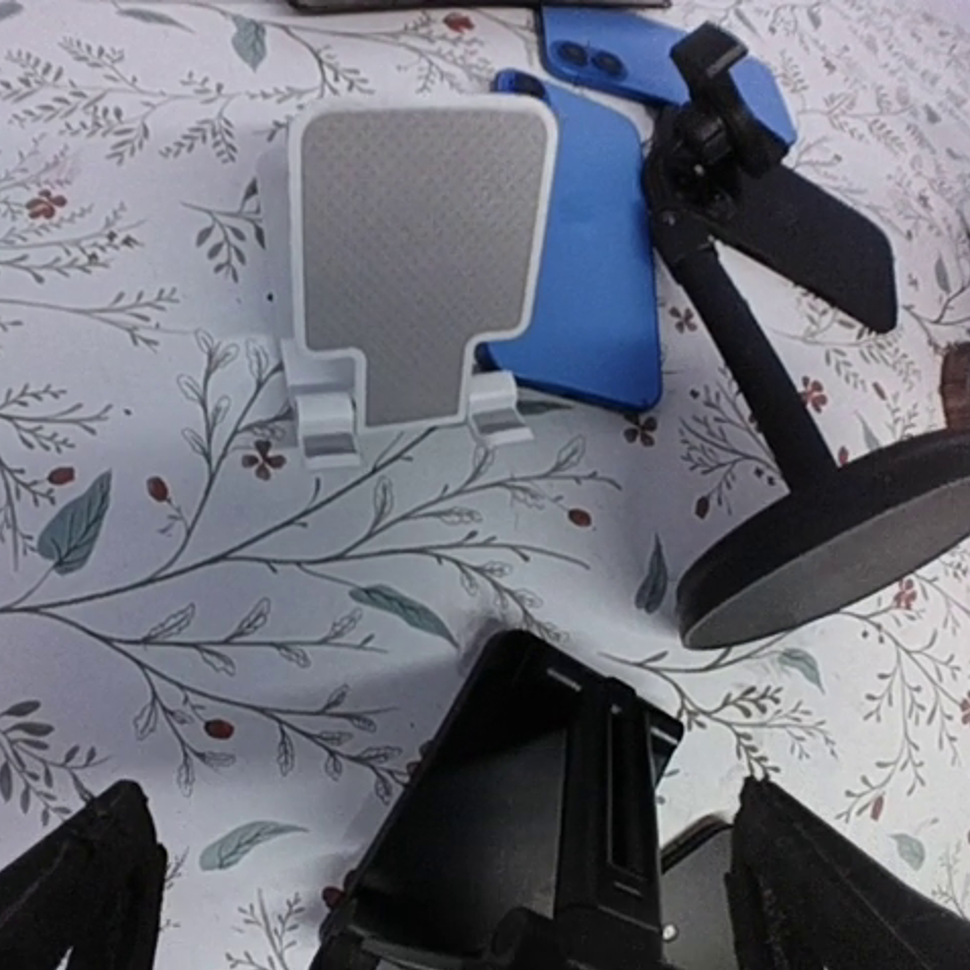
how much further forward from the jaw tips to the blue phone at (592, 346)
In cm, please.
Approximately 16.3 cm.
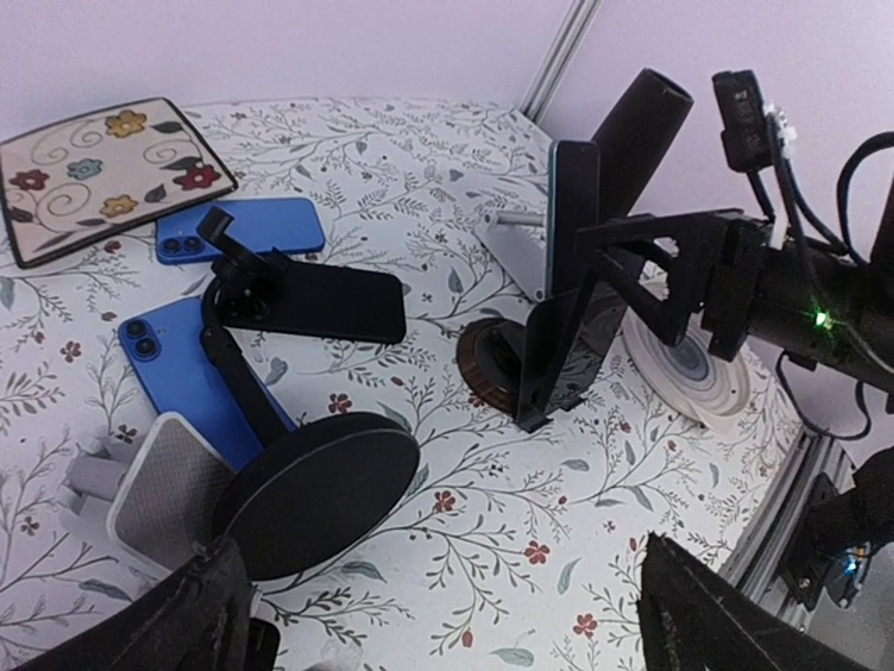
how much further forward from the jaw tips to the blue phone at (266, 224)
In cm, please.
Approximately 32.8 cm.
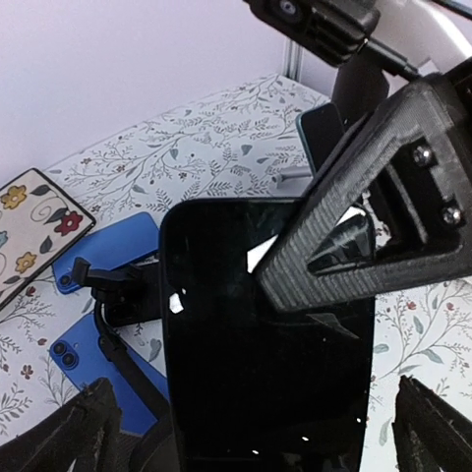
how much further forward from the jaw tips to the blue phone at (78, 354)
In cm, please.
Approximately 14.9 cm.
